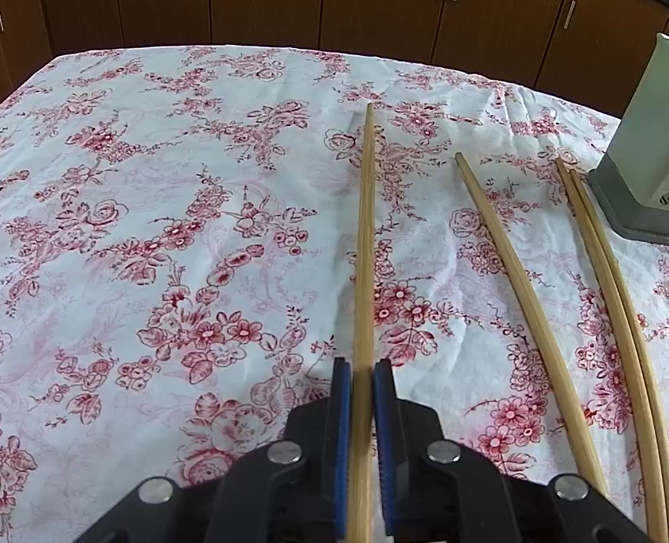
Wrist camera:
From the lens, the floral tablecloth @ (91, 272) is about 15.1 cm away.
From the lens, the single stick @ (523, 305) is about 15.5 cm away.
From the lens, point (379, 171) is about 20.4 cm away.
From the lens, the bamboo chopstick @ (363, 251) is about 16.4 cm away.
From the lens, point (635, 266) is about 17.8 cm away.
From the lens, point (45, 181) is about 18.5 cm away.
